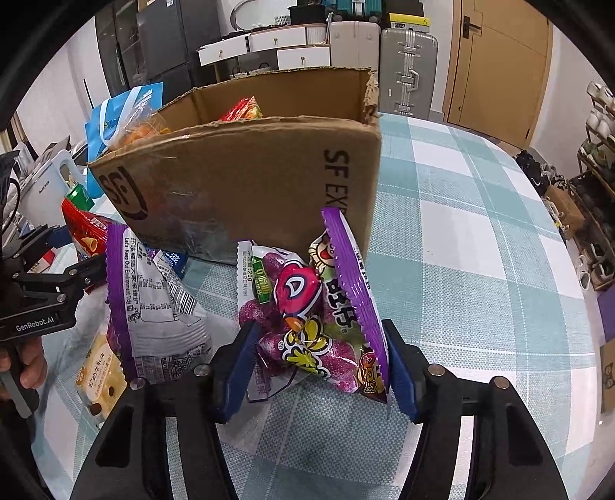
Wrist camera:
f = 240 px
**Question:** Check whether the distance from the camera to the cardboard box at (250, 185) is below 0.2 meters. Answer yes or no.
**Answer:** Yes.

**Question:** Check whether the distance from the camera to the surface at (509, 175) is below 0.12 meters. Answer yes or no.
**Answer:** No.

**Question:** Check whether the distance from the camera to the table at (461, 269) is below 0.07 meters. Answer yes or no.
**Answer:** No.

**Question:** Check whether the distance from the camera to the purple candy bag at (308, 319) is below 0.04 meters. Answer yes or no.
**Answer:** No.

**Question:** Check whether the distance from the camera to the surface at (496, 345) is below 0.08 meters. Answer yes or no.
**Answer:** No.

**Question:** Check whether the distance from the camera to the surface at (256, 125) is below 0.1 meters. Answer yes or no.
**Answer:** Yes.

